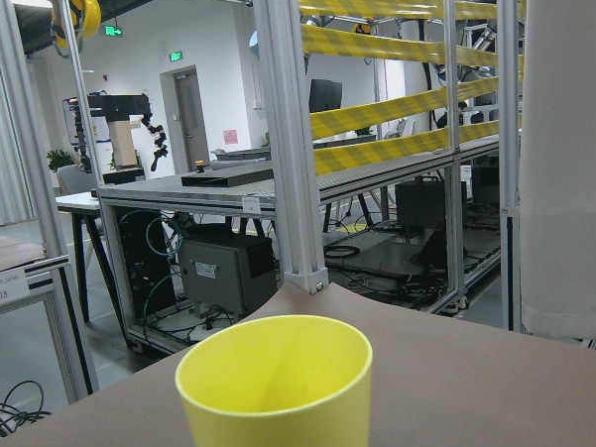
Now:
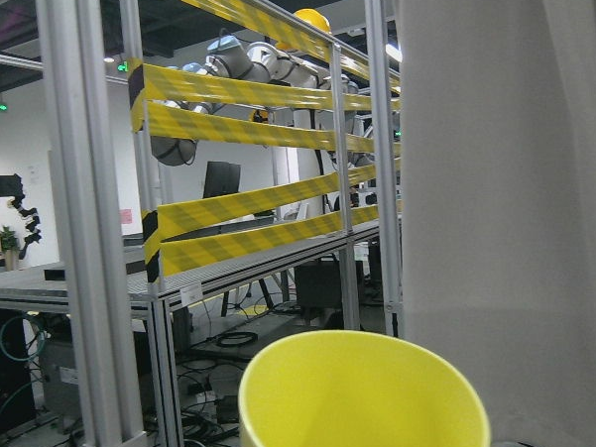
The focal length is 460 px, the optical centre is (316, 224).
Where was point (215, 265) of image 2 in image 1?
[331, 174]
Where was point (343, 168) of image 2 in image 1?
[452, 83]
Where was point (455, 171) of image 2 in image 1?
[585, 74]
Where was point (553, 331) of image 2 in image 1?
out of view
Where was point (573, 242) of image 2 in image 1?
out of view
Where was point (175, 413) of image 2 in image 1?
hidden
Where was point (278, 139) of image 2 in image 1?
[387, 52]
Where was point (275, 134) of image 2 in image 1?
[385, 46]
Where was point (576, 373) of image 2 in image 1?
out of view
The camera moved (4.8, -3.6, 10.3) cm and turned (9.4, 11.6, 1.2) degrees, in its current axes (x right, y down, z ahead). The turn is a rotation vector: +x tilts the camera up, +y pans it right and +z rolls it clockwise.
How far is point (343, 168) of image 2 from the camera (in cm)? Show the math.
In image 1: (452, 83)
Lens distortion: small
Without the rotation = (452, 83) rotated by (-9.4, -11.6, -1.2) degrees = (350, 164)
Shift in x = 350 - 343 = 7 px, too small to triangulate
Depth ≈ 221.4 cm
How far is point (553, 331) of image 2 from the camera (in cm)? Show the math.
In image 1: out of view, so can't triangulate
Depth ≈ 72.1 cm
